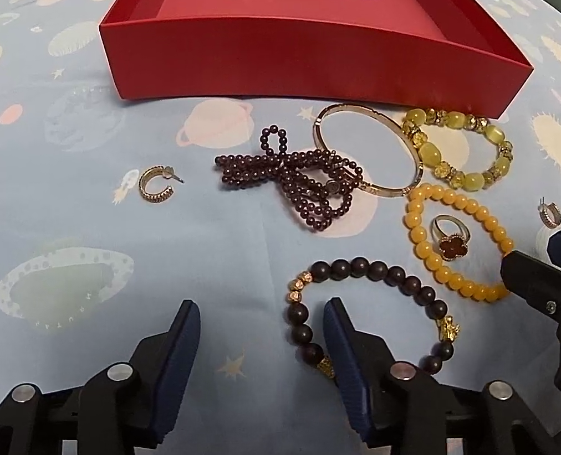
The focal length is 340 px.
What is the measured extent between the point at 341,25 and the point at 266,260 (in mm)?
112

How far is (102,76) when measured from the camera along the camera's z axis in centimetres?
18.0

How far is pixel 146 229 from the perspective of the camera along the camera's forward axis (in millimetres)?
139

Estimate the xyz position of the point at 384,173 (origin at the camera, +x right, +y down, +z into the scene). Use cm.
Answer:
(5.2, -2.7, 16.3)

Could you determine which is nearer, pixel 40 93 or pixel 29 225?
pixel 29 225

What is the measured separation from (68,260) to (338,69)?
0.159m

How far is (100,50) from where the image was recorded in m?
0.192

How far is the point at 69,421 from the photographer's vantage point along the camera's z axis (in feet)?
0.198

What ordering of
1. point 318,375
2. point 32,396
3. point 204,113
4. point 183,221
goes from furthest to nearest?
1. point 204,113
2. point 183,221
3. point 318,375
4. point 32,396

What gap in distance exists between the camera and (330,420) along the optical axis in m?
0.110

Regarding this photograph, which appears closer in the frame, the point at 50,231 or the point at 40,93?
the point at 50,231

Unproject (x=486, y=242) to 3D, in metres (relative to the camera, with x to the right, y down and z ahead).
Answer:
(0.106, 0.008, 0.153)

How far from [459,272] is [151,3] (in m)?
0.255

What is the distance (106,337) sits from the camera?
118mm

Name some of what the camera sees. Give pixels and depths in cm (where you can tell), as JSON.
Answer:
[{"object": "red tray", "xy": [315, 63], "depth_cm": 15.6}, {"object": "tangled purple bead strand", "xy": [304, 182]}, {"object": "orange bead bracelet", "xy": [419, 234]}, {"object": "thin gold bangle", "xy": [365, 152]}, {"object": "yellow-green bead bracelet", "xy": [459, 149]}, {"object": "gold hoop earring", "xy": [155, 185]}]

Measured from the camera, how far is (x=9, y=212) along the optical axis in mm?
135

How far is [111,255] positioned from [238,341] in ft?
0.214

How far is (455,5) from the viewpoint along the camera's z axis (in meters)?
0.210
